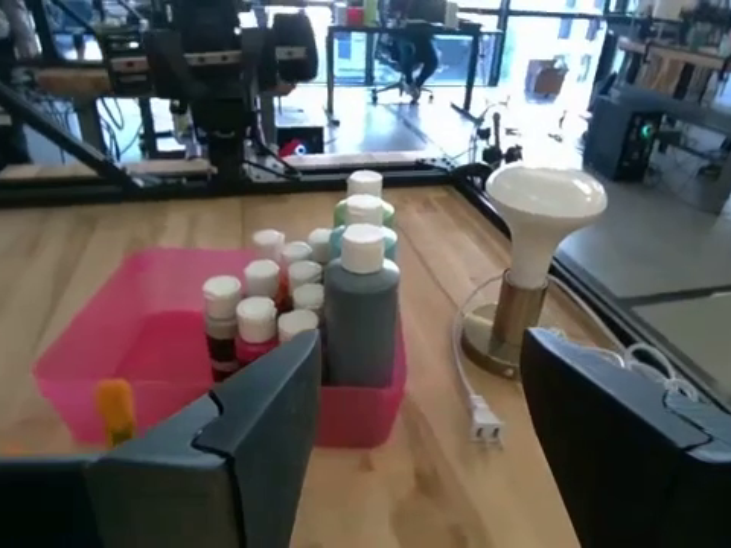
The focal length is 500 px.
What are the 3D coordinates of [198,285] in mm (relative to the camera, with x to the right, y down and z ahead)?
(-165, 11, 500)

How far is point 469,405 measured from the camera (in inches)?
16.05

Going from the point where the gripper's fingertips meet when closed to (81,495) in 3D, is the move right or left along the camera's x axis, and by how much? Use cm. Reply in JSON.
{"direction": "left", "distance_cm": 3.5}

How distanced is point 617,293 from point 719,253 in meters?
0.850

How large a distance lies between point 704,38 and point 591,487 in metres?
4.075

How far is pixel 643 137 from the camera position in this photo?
10.629ft

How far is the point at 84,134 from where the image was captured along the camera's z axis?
5.363ft

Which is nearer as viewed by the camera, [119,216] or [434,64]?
[119,216]

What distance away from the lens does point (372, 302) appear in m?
0.306

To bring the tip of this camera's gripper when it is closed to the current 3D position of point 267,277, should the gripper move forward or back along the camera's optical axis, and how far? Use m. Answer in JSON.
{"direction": "forward", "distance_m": 0.271}

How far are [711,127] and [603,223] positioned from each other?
37.78 inches

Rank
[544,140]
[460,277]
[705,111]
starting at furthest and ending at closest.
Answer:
[544,140], [705,111], [460,277]

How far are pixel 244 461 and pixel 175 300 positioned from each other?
47.6cm

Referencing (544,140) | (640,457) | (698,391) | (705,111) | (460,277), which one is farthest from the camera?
(544,140)

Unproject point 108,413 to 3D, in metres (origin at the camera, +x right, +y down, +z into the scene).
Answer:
(-0.091, 0.050, 0.180)

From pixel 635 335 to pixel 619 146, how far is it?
10.815 feet

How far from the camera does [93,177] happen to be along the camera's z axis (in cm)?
75.8

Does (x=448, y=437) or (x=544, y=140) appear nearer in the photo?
(x=448, y=437)

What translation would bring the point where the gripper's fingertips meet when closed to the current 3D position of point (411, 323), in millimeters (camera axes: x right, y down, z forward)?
(33, 32, 395)

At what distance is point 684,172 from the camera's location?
10.653 feet

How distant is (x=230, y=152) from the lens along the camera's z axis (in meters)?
0.742

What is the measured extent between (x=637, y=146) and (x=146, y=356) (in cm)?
360.8

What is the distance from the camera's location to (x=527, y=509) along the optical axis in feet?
1.079

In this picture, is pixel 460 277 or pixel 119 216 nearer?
pixel 460 277

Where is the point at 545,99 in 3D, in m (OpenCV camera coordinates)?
(1.734, -1.672, 4.658)

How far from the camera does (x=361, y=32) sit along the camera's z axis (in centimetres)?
429.5

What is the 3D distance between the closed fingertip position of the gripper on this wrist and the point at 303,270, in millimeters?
289
